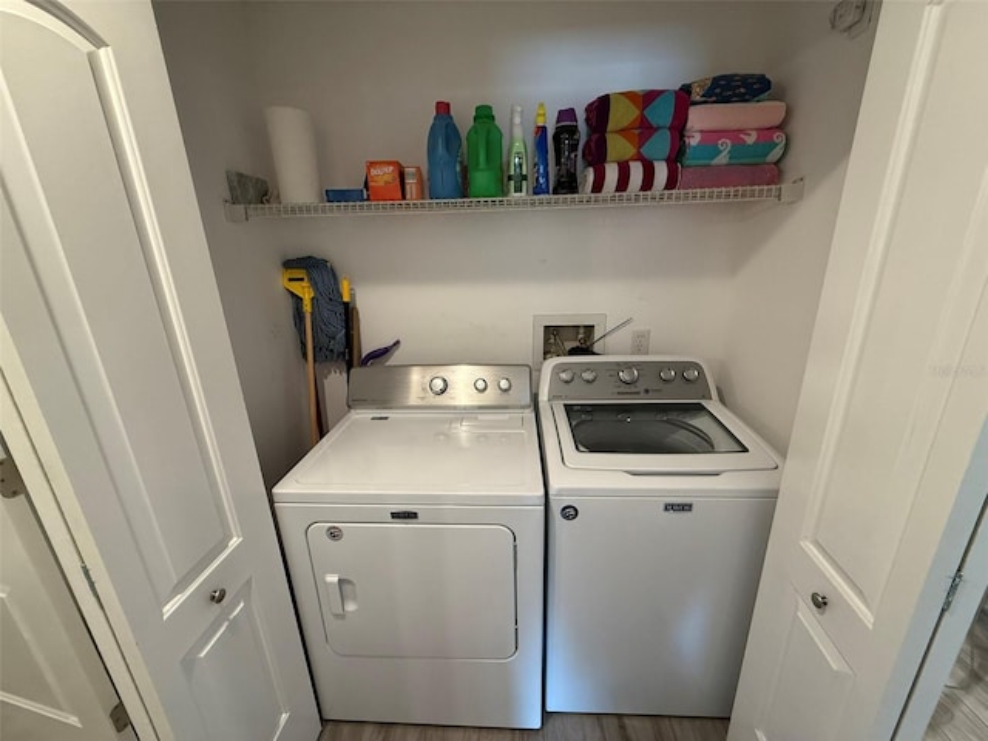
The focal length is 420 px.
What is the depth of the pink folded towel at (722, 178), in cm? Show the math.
Edge pixels: (679, 178), (780, 175)
Actual size ≈ 37.6 cm
Size in the image = √((780 - 679)² + (178 - 175)²) = 101 px
Depth = focal length × actual size / size in the image = 420 × 37.6 / 101 = 156.4 cm
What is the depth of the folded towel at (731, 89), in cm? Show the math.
Edge pixels: (679, 88), (772, 84)
Actual size ≈ 33.4 cm
Size in the image = √((772 - 679)² + (88 - 84)²) = 93 px
Depth = focal length × actual size / size in the image = 420 × 33.4 / 93 = 150.8 cm
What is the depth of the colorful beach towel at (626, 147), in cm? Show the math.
Edge pixels: (582, 149), (682, 144)
Actual size ≈ 37.1 cm
Size in the image = √((682 - 582)² + (149 - 144)²) = 100 px
Depth = focal length × actual size / size in the image = 420 × 37.1 / 100 = 155.8 cm
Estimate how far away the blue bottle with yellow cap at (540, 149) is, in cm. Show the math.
Edge pixels: (541, 102), (541, 195)
Actual size ≈ 36.1 cm
Size in the image = 195 - 102 = 93 px
Depth = focal length × actual size / size in the image = 420 × 36.1 / 93 = 163.0 cm
